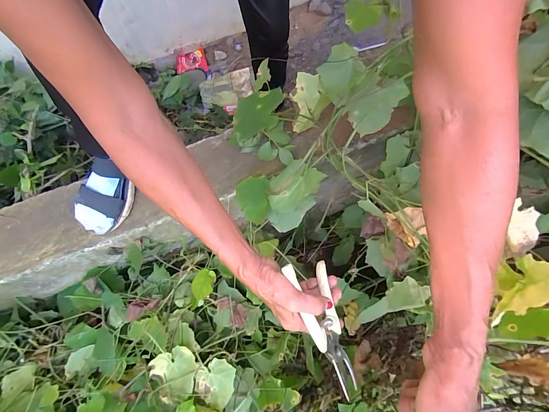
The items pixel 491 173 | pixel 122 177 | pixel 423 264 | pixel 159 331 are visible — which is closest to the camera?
pixel 491 173

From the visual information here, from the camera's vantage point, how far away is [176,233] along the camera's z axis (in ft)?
2.262

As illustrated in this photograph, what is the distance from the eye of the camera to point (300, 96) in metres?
0.596

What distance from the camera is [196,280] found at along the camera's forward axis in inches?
25.37

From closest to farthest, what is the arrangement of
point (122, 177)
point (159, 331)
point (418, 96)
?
1. point (418, 96)
2. point (122, 177)
3. point (159, 331)

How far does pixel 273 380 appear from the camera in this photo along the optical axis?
604 mm

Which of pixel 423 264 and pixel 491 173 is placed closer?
pixel 491 173

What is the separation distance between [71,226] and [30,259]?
0.304 feet

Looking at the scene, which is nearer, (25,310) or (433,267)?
(433,267)

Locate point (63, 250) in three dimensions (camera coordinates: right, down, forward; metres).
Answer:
(-0.414, 0.086, 0.584)

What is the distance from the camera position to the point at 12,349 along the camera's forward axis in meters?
0.644

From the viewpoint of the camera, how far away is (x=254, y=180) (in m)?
0.597

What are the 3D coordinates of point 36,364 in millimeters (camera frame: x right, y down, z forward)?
(-523, 349, 654)

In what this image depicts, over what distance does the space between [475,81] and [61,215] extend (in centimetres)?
70.9

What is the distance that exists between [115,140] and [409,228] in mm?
390

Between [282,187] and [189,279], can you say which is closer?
[282,187]

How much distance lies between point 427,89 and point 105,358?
0.740 meters

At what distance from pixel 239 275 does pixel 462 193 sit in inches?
8.95

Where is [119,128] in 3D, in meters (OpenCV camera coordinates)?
(-0.142, -0.071, 0.273)

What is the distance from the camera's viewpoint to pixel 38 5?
198mm

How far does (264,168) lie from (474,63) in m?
0.480

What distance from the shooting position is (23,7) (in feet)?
0.642

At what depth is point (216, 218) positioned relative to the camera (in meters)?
0.325
